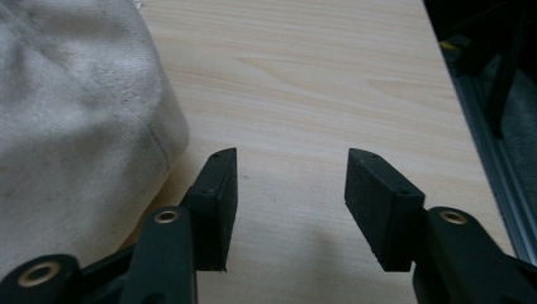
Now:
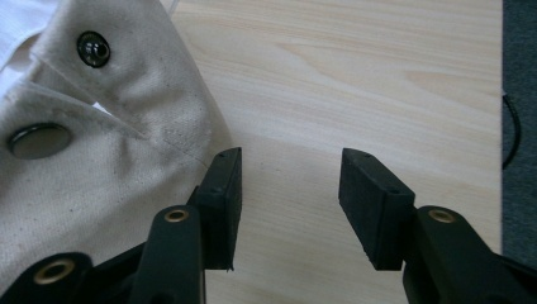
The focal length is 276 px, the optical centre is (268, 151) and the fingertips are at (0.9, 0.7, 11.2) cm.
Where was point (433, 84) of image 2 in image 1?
[395, 90]
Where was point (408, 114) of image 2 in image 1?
[379, 116]
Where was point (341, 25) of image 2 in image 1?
[298, 44]
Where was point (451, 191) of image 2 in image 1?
[441, 187]
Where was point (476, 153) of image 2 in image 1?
[453, 148]
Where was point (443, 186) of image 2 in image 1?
[432, 182]
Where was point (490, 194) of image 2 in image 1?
[480, 187]
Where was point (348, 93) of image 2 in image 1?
[316, 99]
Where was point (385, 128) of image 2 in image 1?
[360, 129]
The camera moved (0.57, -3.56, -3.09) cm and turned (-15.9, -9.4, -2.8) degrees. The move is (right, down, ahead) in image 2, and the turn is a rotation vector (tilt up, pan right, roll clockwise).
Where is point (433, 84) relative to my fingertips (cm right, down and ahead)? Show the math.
In image 1: (395, 90)
Lens distortion: small
Without the rotation = (395, 90) rotated by (15.9, 9.4, 2.8) degrees = (480, -1)
Shift in y = -1 - 84 = -85 px
Pixels from centre = -1 - 151 = -152 px
Depth = (focal length * move down - pixels from centre * move ahead) / shift = (276 * (-3.56) - (-152) * (-3.09)) / (-85) = (-982.56 - 469.68) / (-85) = -1452.24 / (-85) = 17.1 cm
Right of the camera ≈ 10.4 cm
Down from the camera ≈ -4.2 cm
From the fingertips = (right, down, depth) - fingertips = (10.4, -4.2, 17.1) - (0.9, 0.7, 11.2) = (9.5, -4.9, 5.9) cm
Between the fingers? no
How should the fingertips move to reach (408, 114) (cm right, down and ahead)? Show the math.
In image 1: (379, 116)
Lens distortion: small
Without the rotation = (379, 116) rotated by (15.9, 9.4, 2.8) degrees = (452, 34)
Shift in y = 34 - 114 = -80 px
Pixels from centre = 34 - 151 = -117 px
Depth = (focal length * move down - pixels from centre * move ahead) / shift = (276 * (-3.56) - (-117) * (-3.09)) / (-80) = (-982.56 - 361.53) / (-80) = -1344.09 / (-80) = 16.8 cm
Right of the camera = (x - centre x) * depth / focal length = (408 - 268) * 16.8 / 276 = 8.5 cm
Down from the camera = (y - centre y) * depth / focal length = (114 - 151) * 16.8 / 276 = -2.3 cm
From the fingertips = (right, down, depth) - fingertips = (8.5, -2.3, 16.8) - (0.9, 0.7, 11.2) = (7.6, -3.0, 5.6) cm
Between the fingers? no
